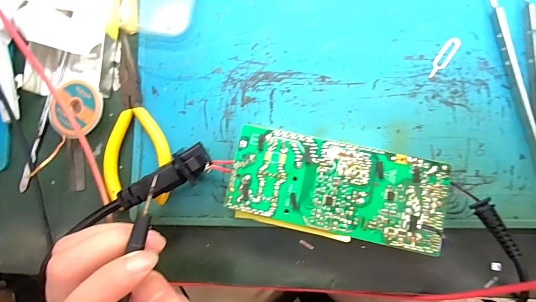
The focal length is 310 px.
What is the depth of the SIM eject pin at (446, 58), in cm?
22.1
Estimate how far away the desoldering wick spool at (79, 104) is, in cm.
24.0
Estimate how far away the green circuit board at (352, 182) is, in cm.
20.9
